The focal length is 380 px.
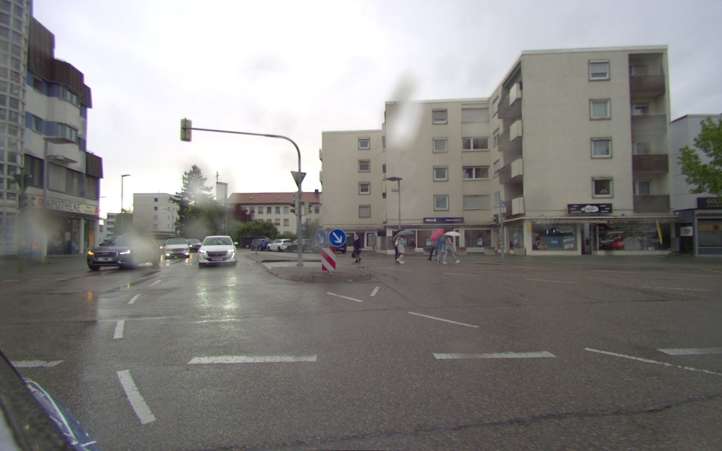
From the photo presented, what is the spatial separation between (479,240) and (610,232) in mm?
10458

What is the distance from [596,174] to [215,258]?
25.6 m

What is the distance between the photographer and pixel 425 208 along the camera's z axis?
3622 cm

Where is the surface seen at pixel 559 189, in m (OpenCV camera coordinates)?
(14.49, -2.36, 26.60)

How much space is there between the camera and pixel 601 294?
28.7 feet

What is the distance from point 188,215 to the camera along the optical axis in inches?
2688

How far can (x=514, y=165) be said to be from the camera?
28042 millimetres

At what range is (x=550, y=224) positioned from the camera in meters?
26.6

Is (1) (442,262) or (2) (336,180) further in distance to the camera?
(2) (336,180)

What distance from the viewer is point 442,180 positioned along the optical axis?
36.2m

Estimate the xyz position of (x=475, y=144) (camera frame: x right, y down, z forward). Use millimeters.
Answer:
(13026, -8462, 40727)

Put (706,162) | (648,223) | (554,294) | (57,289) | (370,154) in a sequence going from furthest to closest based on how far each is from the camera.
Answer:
(370,154) → (648,223) → (706,162) → (57,289) → (554,294)

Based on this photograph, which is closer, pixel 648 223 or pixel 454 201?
pixel 648 223

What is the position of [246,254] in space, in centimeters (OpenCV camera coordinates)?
(-799, 217, 2751)

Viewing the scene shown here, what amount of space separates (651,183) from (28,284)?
35199mm

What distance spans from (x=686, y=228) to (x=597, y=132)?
8393 millimetres

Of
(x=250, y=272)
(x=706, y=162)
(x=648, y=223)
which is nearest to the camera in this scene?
(x=250, y=272)

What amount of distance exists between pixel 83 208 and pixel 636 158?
44.0m

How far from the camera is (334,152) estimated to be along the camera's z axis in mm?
46486

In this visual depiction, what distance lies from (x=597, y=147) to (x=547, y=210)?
5.71 metres

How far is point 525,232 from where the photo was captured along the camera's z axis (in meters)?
27.0

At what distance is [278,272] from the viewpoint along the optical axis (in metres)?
13.0

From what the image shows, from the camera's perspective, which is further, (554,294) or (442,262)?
(442,262)
